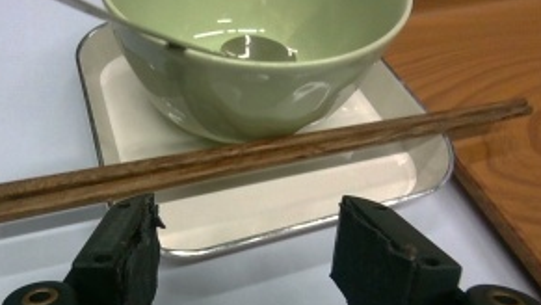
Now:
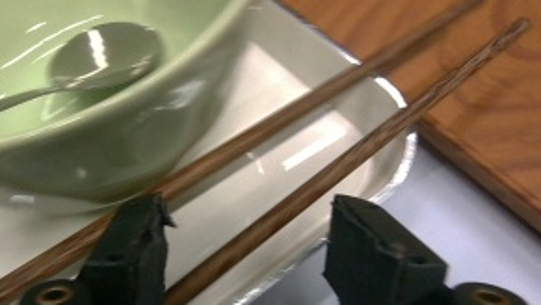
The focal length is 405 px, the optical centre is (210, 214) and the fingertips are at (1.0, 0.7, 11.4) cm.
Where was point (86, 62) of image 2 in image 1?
[242, 50]
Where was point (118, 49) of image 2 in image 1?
[261, 54]
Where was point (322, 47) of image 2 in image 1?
[406, 97]
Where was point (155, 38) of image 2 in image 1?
[290, 57]
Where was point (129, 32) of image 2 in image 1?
[273, 47]
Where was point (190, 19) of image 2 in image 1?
[324, 51]
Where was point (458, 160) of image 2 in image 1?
[476, 197]
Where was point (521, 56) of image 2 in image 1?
out of view
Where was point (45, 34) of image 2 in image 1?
[227, 27]
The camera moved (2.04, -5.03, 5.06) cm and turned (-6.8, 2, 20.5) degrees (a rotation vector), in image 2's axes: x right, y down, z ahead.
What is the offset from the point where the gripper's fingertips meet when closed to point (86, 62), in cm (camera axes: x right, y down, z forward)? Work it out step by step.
In image 1: (242, 50)
Lens distortion: small
With the camera's turn undone = (242, 50) rotated by (6.8, -2, -20.5) degrees = (158, -6)
Disparity in x = 158 - 86 = 72 px
Pixels from centre = 158 - 210 = -52 px
Depth = (focal length * move right - pixels from centre * move ahead) / disparity = (405 * 2.04 - (-52) * 5.06) / 72 = (826.2 - (-263.12)) / 72 = 1089.32 / 72 = 15.1 cm
Right of the camera = (x - centre x) * depth / focal length = (86 - 210) * 15.1 / 405 = -4.6 cm
Down from the camera = (y - centre y) * depth / focal length = (62 - 214) * 15.1 / 405 = -5.7 cm
Offset = (right, down, depth) - fingertips = (-4.6, -5.7, 15.1) - (1.0, 0.7, 11.4) = (-5.6, -6.4, 3.7) cm
Is that point where the fingertips would close? no
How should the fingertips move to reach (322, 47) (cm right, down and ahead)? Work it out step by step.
In image 1: (406, 97)
Lens distortion: small
With the camera's turn undone = (406, 97) rotated by (6.8, -2, -20.5) degrees = (335, -16)
Disparity in y = -16 - 47 = -63 px
Pixels from centre = -16 - 214 = -230 px
Depth = (focal length * move down - pixels from centre * move ahead) / disparity = (405 * (-5.03) - (-230) * 5.06) / (-63) = (-2037.15 - (-1163.8)) / (-63) = -873.35 / (-63) = 13.9 cm
Right of the camera = (x - centre x) * depth / focal length = (322 - 210) * 13.9 / 405 = 3.8 cm
Down from the camera = (y - centre y) * depth / focal length = (47 - 214) * 13.9 / 405 = -5.7 cm
Offset = (right, down, depth) - fingertips = (3.8, -5.7, 13.9) - (1.0, 0.7, 11.4) = (2.8, -6.4, 2.5) cm
Is that point where the fingertips would close? no
